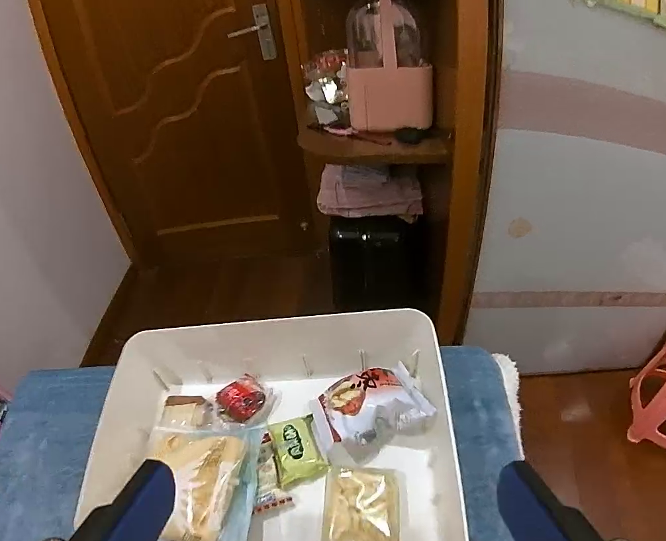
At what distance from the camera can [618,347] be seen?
1.043 m

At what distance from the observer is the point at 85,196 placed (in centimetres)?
138.1

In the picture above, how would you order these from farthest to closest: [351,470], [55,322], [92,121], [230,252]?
1. [230,252]
2. [92,121]
3. [55,322]
4. [351,470]

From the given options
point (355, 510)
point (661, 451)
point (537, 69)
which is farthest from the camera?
point (661, 451)

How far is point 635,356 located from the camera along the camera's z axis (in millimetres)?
1064

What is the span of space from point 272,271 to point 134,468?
4.254 feet

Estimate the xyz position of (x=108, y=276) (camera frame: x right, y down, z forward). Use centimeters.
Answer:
(-94.2, -1.1, 153.0)

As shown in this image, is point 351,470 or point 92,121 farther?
point 92,121

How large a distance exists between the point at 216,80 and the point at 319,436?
4.041 ft

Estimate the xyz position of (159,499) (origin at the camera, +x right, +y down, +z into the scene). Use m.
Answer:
(-0.047, 0.059, 0.088)

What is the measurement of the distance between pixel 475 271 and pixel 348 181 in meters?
0.445

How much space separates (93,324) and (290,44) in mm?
1242

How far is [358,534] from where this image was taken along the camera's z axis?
27.3cm

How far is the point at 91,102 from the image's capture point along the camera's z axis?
1232 mm

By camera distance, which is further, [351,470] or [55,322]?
[55,322]

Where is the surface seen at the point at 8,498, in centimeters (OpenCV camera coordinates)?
(-42.2, 26.3, 32.9)

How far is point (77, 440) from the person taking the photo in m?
0.394

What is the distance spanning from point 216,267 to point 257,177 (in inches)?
17.72

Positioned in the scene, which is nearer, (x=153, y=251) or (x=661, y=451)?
(x=661, y=451)

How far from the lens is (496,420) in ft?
1.207

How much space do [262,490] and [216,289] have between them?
1.331 metres

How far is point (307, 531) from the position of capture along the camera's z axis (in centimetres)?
30.4

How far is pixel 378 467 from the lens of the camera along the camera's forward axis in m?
0.322
